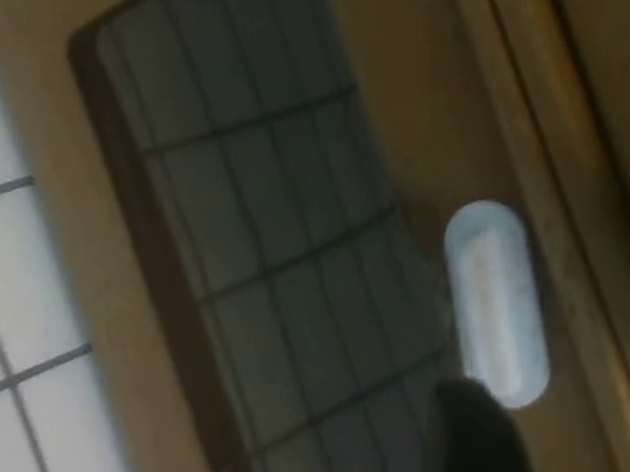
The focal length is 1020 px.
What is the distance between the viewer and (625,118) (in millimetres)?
182

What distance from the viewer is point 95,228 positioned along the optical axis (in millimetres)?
258

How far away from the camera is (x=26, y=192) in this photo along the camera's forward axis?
0.928ft

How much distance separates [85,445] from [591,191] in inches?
6.19

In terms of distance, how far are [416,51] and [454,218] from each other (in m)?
0.033

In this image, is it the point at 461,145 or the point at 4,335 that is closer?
the point at 461,145

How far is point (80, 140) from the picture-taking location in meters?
0.255

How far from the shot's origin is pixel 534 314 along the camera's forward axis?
19.3cm

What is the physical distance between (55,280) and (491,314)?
0.137 meters

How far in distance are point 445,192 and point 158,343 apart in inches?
3.61

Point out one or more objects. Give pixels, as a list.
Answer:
- window [253,277]

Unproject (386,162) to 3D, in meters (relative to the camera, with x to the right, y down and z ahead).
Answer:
(0.014, -0.015, 0.206)

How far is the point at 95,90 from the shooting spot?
254 millimetres

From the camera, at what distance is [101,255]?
0.259 metres

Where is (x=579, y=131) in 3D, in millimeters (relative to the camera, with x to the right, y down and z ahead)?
(46, -18, 183)

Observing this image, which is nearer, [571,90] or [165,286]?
[571,90]

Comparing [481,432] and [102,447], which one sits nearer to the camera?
[481,432]

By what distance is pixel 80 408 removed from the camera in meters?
0.277
